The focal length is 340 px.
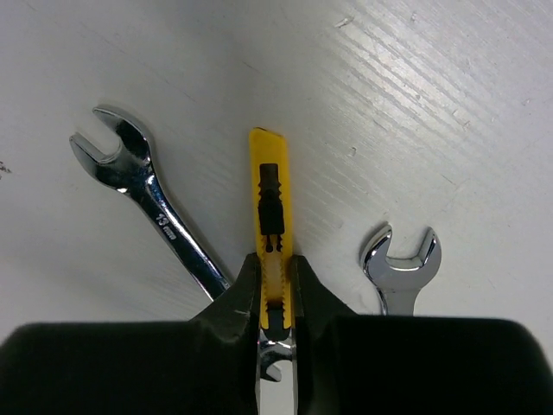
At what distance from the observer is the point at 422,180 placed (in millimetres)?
128

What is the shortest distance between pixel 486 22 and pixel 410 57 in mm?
23

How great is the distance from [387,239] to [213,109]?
0.08 m

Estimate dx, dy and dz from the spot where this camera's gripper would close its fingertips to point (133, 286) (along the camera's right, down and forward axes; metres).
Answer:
(-0.068, 0.013, 0.012)

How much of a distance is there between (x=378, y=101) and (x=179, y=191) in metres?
0.08

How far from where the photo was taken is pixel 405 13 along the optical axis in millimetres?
101

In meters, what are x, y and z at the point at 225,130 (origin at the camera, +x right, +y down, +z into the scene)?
(-0.019, -0.028, 0.121)

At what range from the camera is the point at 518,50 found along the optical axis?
0.345 ft

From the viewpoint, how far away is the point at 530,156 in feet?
0.40

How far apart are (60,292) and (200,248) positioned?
79 millimetres

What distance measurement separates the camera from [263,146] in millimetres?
121

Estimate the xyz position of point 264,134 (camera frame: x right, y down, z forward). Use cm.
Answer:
(-0.6, -2.6, 11.9)

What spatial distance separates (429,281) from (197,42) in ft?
0.44

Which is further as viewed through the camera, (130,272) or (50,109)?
(130,272)

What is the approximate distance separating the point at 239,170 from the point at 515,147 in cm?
10.0

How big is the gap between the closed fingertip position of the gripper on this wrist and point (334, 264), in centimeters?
2.6

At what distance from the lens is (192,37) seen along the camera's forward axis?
0.11 m

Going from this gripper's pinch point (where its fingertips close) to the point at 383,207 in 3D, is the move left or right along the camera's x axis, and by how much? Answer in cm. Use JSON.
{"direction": "right", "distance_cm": 4.2}

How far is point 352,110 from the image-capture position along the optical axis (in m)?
0.12

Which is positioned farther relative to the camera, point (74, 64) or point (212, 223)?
point (212, 223)

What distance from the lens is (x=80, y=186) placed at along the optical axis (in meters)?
0.14

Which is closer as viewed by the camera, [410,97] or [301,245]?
[410,97]

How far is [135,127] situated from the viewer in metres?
0.12

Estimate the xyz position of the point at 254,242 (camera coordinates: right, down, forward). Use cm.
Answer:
(-1.1, 1.4, 14.5)

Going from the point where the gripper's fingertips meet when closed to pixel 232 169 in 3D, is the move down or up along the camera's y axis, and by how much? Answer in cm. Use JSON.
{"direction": "up", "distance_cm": 3.9}
